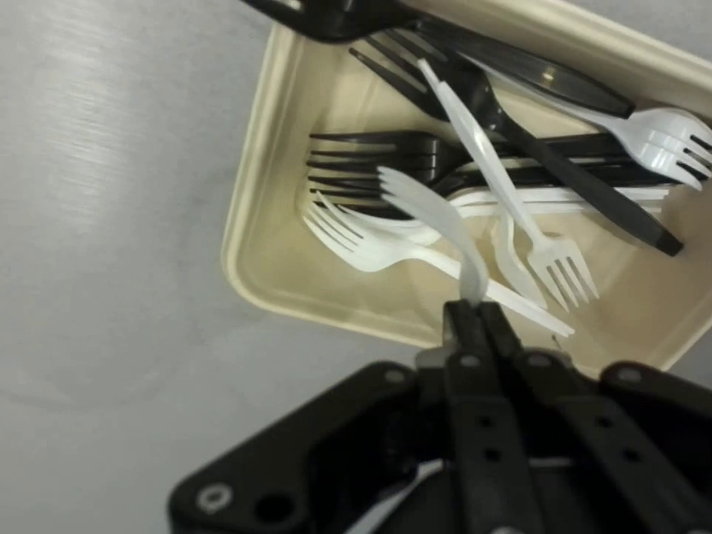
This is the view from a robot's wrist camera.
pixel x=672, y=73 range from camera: 7.0 inches.
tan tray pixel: x=239, y=256
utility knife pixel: Not found.
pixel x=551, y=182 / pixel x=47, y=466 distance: 15.4 inches.
